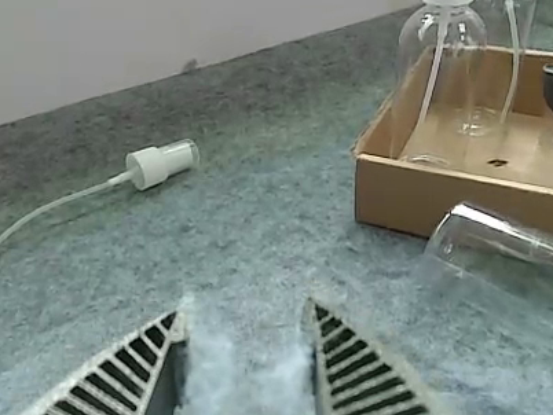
Tell me the distance from the viewpoint to the box seen at x=487, y=194. Use meters.
Answer: 0.294m
distance camera point x=92, y=80
Use meters.
Answer: 0.464m
Please identify which of point x=44, y=271 and point x=215, y=81 is nearest the camera.
Answer: point x=44, y=271
What's the depth to point x=260, y=326, in meters?
Answer: 0.278m
What distance separates the box seen at x=487, y=194 from point x=158, y=249, in meters?
Answer: 0.162m
